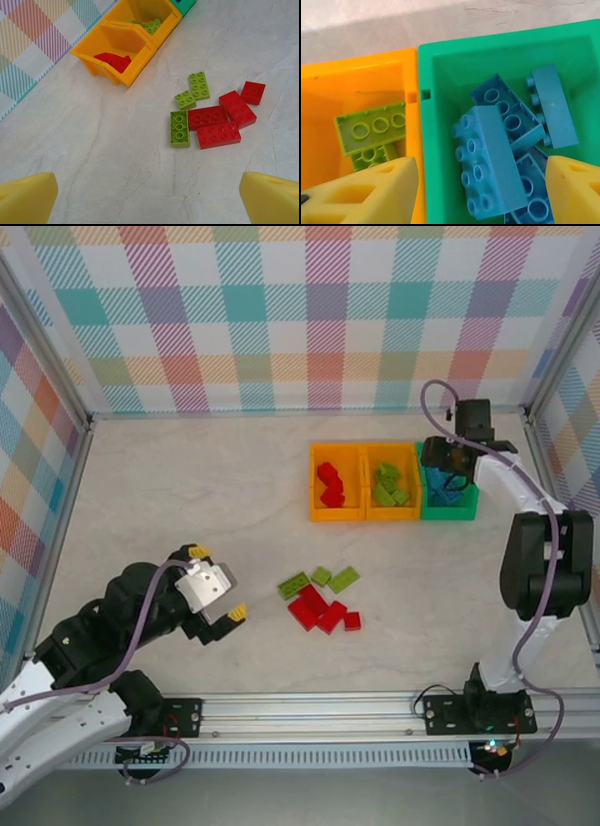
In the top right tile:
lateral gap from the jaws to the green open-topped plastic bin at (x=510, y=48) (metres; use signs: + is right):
+0.02
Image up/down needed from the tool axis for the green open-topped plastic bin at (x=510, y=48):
up
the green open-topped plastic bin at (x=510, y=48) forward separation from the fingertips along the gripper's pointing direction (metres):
0.08
